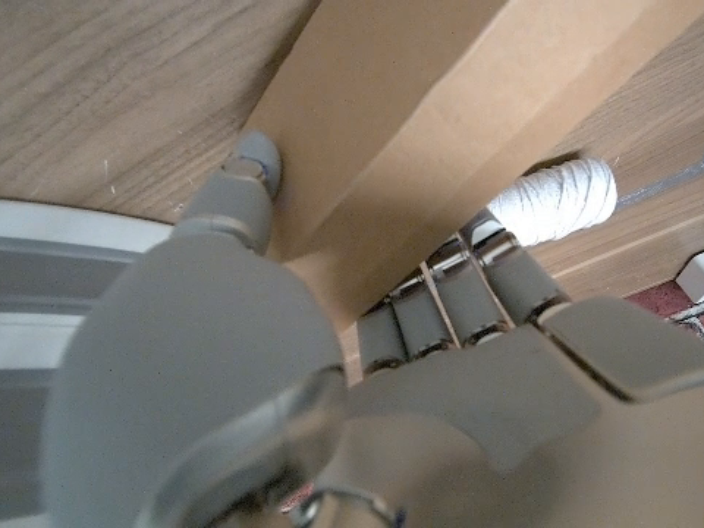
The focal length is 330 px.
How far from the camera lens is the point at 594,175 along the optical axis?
223 millimetres

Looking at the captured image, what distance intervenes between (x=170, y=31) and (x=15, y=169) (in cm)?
11.8

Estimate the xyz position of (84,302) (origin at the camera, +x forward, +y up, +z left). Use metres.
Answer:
(0.183, -0.018, 0.134)

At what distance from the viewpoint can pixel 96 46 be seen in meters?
0.165

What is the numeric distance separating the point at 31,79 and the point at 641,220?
19.75 inches

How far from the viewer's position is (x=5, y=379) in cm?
14.8

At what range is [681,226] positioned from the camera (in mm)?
357

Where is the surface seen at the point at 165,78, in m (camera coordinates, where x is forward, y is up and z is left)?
(0.177, 0.085, 0.092)

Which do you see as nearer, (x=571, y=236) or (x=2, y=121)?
(x=2, y=121)

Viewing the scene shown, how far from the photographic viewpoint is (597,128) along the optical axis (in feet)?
0.768

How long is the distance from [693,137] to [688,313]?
34.6 centimetres

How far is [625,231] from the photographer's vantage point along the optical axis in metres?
0.344

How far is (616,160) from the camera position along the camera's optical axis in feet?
0.861

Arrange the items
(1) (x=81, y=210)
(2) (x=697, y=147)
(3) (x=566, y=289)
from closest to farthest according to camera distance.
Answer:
(1) (x=81, y=210)
(2) (x=697, y=147)
(3) (x=566, y=289)

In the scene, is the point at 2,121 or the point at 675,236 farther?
the point at 675,236

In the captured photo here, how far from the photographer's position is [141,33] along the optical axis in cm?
16.3

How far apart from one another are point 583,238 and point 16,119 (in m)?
0.455
